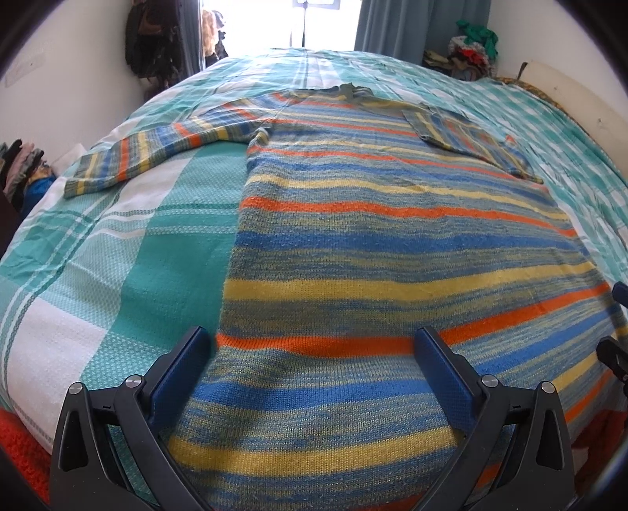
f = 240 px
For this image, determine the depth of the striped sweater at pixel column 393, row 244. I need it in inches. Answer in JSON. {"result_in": 4.9}
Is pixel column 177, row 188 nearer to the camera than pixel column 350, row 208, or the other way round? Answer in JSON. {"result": "pixel column 350, row 208"}
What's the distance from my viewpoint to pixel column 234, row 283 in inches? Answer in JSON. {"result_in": 4.1}
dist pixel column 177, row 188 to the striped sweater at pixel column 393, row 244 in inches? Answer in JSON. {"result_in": 6.3}
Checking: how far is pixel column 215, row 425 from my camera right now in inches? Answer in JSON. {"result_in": 2.6}
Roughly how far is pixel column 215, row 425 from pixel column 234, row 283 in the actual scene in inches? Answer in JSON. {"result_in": 2.4}
